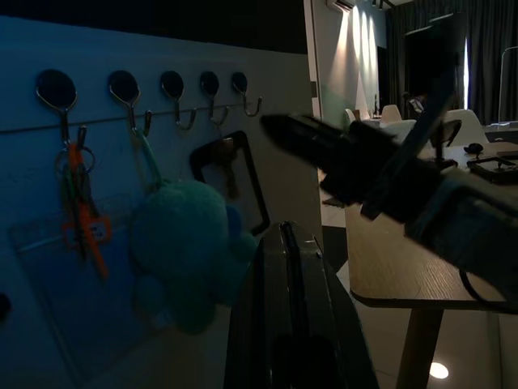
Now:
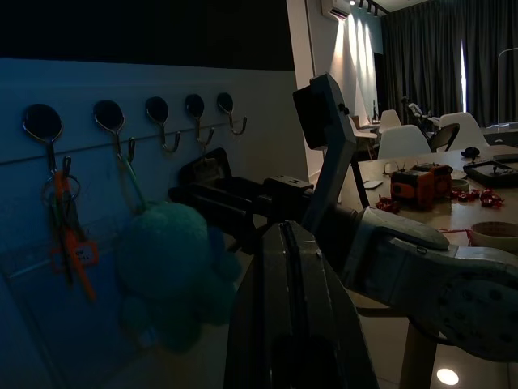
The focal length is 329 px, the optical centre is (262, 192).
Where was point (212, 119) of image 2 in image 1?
[226, 99]
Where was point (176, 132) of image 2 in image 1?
[192, 109]
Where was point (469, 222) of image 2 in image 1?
hidden
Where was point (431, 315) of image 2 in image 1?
moved
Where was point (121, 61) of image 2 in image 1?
[137, 31]
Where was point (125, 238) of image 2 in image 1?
[139, 215]
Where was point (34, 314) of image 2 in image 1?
[45, 290]
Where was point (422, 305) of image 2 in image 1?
moved
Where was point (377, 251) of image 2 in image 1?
moved
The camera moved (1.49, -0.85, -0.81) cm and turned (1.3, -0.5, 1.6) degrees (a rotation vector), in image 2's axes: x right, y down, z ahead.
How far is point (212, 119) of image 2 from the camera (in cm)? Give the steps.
Match in image 1: (226, 99)
Lens distortion: small
Without the rotation = (226, 99) rotated by (-1.3, 0.5, -1.6) degrees = (227, 108)
Disparity in x = 227 - 212 = 15 px
Pixels from centre = 227 - 262 = -35 px
Depth = (focal length * move right - pixels from centre * move ahead) / disparity = (329 * 1.49 - (-35) * (-0.81)) / 15 = (490.21 - 28.35) / 15 = 461.86 / 15 = 30.8 cm
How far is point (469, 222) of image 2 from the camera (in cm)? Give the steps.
Match in image 1: hidden, so can't triangulate
Depth by eye ~ 69.6 cm
